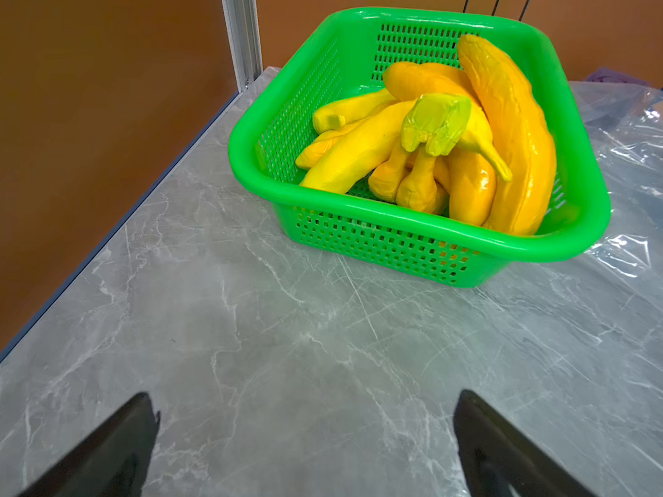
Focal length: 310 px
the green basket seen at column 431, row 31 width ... 26.3 cm
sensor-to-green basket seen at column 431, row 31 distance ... 41.2 cm
